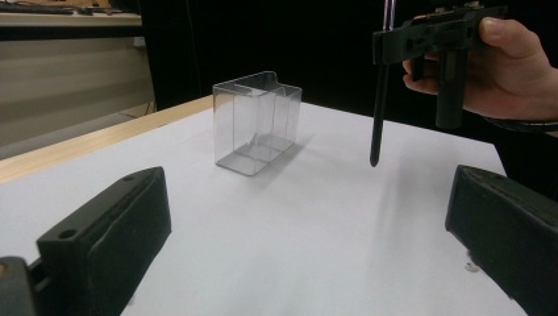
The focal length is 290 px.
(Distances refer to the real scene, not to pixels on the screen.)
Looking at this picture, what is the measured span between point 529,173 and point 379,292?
0.779m

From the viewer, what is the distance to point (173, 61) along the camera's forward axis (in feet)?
4.190

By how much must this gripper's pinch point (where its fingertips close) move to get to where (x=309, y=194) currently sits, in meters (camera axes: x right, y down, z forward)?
(0.025, 0.034, 0.209)

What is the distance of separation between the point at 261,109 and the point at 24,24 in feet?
3.319

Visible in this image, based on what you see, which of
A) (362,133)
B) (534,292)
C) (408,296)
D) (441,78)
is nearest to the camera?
(534,292)

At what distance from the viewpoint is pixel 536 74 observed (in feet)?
0.830

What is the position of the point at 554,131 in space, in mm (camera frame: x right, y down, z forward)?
(274, -26, 280)

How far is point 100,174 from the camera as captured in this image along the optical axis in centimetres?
32.0

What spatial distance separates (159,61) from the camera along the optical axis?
1234 millimetres

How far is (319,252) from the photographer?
245mm

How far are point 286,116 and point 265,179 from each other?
0.090 metres

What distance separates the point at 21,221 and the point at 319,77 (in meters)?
0.886

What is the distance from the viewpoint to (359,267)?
234 mm

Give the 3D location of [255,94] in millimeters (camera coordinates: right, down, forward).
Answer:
(-26, -75, 337)

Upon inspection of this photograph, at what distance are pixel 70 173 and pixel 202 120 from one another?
0.212m

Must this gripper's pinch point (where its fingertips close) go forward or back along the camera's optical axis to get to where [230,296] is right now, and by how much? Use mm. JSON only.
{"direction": "forward", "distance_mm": 87}

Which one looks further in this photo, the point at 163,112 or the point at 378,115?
the point at 163,112

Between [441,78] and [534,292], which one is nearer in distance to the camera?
[534,292]

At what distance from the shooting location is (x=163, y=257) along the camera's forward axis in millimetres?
225

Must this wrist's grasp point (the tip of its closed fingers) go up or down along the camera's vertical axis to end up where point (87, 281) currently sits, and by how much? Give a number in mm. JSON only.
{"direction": "down", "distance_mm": 17}

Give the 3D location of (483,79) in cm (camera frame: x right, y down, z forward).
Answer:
(20.8, -7.9, 28.5)

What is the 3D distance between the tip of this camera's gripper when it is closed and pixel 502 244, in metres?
0.065

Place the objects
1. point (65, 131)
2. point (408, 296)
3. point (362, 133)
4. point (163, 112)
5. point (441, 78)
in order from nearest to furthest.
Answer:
point (408, 296) → point (441, 78) → point (362, 133) → point (163, 112) → point (65, 131)

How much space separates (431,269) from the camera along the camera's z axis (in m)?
0.240

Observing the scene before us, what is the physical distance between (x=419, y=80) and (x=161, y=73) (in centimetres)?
121.4

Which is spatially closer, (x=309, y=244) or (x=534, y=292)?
(x=534, y=292)

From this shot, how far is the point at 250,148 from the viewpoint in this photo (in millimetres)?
325
